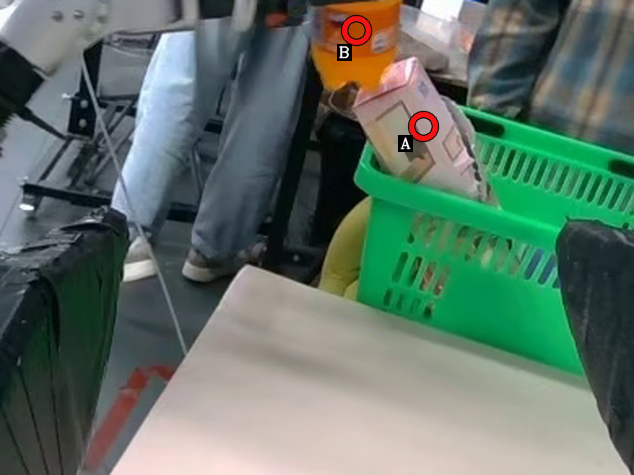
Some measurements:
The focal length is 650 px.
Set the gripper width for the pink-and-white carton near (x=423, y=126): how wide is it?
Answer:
Approximately 3.0 inches.
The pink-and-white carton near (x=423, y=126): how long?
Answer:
Roughly 4.8 inches at its longest.
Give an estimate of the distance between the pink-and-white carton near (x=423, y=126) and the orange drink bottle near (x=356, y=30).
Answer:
Looks like 4.1 inches.
